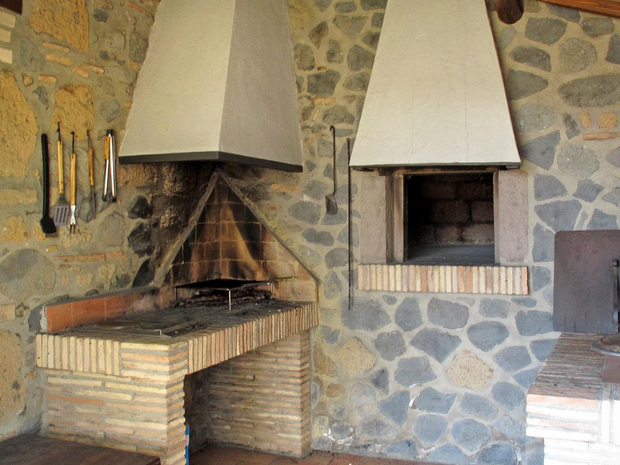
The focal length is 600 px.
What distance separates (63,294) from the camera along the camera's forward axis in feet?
10.3

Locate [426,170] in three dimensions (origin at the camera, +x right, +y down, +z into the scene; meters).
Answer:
(0.72, -0.38, 3.73)

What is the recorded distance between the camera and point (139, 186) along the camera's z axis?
144 inches

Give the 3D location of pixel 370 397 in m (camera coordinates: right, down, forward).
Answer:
(0.40, 1.09, 3.93)

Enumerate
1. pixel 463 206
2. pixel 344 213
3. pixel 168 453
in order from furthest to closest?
pixel 463 206
pixel 344 213
pixel 168 453

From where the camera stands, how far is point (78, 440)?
9.54ft

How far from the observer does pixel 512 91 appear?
350cm

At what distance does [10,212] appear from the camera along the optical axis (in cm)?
284

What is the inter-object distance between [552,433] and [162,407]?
1.65 m

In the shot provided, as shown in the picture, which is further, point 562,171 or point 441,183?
point 441,183

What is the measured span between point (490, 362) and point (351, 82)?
6.46 ft

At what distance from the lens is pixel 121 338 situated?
112 inches

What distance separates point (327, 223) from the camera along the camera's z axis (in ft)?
13.2

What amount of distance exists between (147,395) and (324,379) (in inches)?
61.7

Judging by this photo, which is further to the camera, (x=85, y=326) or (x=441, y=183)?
(x=441, y=183)

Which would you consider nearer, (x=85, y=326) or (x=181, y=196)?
(x=85, y=326)

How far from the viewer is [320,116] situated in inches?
158

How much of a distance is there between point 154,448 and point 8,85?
5.92 feet

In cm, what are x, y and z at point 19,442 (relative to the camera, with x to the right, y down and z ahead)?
(-132, 95, 274)

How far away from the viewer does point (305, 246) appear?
4074 millimetres

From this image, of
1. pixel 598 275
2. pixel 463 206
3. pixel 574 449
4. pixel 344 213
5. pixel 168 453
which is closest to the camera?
pixel 574 449

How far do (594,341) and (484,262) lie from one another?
3.12ft

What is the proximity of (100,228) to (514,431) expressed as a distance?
270cm
